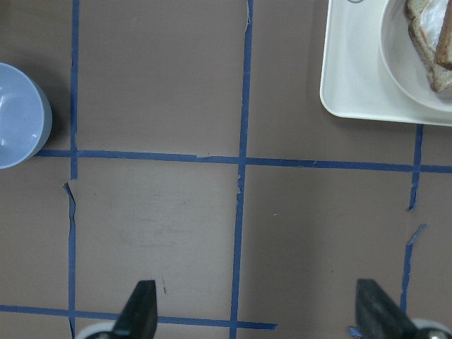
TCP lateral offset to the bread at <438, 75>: Right 26.4 centimeters.
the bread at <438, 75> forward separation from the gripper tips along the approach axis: 28.3 centimeters.
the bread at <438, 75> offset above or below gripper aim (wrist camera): Up 15.3 centimeters.
